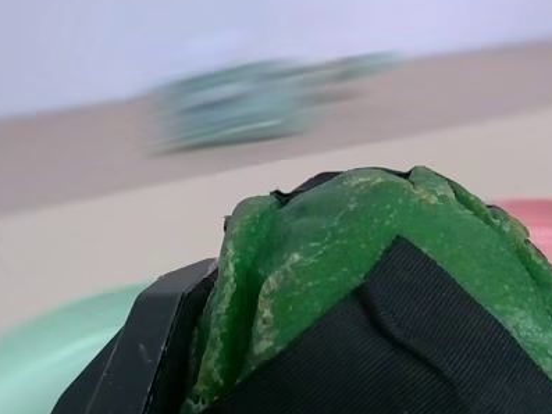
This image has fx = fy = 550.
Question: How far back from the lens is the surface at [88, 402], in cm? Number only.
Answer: 6.3

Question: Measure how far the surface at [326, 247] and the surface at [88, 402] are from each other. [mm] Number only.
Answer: 33

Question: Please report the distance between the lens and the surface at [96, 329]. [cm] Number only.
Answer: 23.9

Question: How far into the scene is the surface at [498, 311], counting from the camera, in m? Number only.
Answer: 0.062

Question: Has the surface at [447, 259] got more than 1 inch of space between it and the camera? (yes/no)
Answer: yes

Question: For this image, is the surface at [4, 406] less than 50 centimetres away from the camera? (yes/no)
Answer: yes

